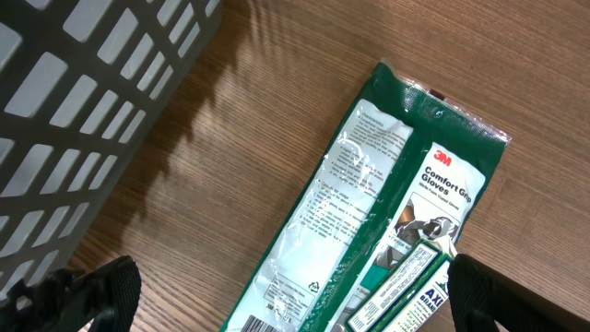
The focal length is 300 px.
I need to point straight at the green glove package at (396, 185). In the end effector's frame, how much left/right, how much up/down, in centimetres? right by 8.1; down by 4.7
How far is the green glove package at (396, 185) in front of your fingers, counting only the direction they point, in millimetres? 138
